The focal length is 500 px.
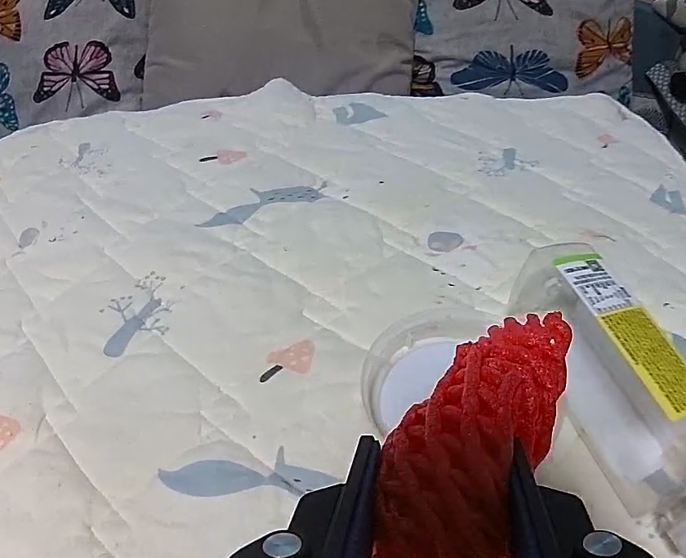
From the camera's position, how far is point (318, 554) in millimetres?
76

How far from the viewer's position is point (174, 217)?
13.30 inches

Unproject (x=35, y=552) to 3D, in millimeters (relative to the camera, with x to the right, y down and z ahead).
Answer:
(-149, 117, 175)

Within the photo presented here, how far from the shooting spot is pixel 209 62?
0.953 metres

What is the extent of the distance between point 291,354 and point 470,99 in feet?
1.167

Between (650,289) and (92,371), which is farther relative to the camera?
(650,289)

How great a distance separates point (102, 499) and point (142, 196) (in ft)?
0.757

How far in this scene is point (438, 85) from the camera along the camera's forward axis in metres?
1.018

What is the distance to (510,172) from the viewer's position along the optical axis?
1.250 ft

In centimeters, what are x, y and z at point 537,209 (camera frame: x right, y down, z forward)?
(14.0, -5.3, 34.5)

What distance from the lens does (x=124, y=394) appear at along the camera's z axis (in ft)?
0.780

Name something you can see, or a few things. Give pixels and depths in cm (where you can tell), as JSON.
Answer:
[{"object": "clear round lid", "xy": [413, 359]}, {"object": "bottle", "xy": [634, 391]}, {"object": "cream quilt", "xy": [152, 293], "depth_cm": 28.7}, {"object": "red foam net", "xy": [478, 448]}]

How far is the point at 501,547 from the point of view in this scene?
0.093 meters

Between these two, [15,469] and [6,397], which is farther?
[6,397]

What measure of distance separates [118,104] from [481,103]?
2.734 feet

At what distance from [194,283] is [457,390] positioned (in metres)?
0.205

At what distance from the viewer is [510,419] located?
0.380 feet

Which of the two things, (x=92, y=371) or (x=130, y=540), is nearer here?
(x=130, y=540)
